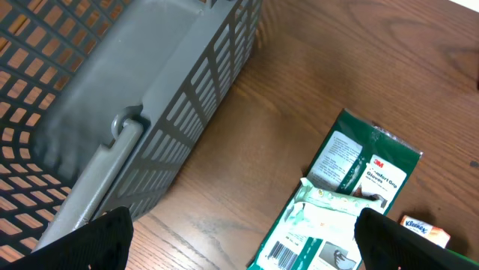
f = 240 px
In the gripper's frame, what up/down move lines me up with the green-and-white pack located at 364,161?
down: 13.3 centimeters
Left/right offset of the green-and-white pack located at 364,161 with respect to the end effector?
right: 19.4 centimeters
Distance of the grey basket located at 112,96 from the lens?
40.3 centimeters
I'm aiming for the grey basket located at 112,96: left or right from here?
left
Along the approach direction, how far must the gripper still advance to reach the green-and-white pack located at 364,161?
25.4 centimeters
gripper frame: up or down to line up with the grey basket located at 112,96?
down
